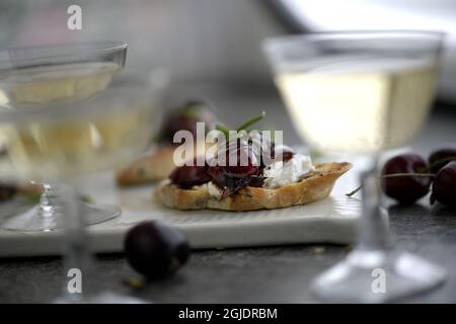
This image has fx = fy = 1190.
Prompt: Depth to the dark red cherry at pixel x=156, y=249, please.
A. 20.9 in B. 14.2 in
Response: A

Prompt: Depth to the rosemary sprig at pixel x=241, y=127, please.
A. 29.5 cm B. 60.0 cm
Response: B

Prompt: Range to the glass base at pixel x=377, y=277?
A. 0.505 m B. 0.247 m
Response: A

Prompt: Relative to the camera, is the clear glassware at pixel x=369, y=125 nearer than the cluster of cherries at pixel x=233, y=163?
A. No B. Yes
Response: B

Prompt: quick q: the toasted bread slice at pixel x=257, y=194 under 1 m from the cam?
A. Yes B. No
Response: A

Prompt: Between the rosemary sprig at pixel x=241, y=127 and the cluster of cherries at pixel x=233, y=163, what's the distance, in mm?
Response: 19 mm

